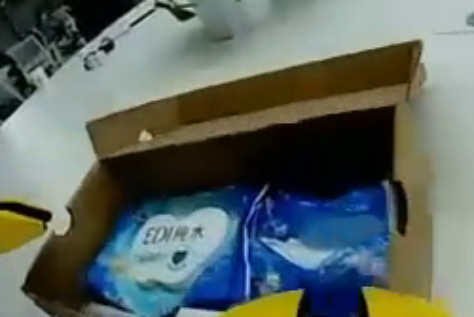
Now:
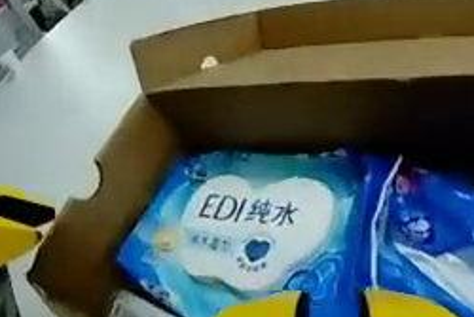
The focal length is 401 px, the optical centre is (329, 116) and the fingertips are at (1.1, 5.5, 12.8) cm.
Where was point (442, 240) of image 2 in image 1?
[293, 232]
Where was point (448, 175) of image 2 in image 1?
[297, 192]
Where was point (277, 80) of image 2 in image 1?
[189, 140]
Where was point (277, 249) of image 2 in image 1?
[192, 254]
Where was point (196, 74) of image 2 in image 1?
[135, 144]
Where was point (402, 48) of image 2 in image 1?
[273, 109]
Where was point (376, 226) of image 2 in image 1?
[248, 227]
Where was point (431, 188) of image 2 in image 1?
[286, 202]
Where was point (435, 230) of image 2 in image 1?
[290, 228]
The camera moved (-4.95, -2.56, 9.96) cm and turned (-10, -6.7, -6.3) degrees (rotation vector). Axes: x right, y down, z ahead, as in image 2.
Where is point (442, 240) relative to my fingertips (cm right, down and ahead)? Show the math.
In image 1: (293, 232)
Lens distortion: too large to triangulate
Estimated depth: about 15.7 cm
Right of the camera: about 4.7 cm
Down from the camera: about 5.2 cm
Offset = (right, down, depth) - fingertips = (4.7, 5.2, 15.7) - (1.1, 5.5, 12.8) = (3.6, -0.3, 2.9) cm
Between the fingers? no
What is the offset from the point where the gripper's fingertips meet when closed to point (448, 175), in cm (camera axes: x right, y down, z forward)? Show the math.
In image 1: (297, 192)
Lens distortion: small
Without the rotation = (297, 192) rotated by (10, 6.7, 6.3) degrees = (340, 120)
Shift in x = 340 - 448 = -108 px
Pixels from centre = 340 - 329 = 11 px
Depth = (focal length * move right - pixels from centre * move ahead) / shift = (401 * (-4.95) - 11 * 9.96) / (-108) = (-1984.95 - 109.56) / (-108) = -2094.51 / (-108) = 19.4 cm
Right of the camera: about 6.0 cm
Down from the camera: about 3.0 cm
Offset = (right, down, depth) - fingertips = (6.0, 3.0, 19.4) - (1.1, 5.5, 12.8) = (4.9, -2.5, 6.6) cm
Between the fingers? no
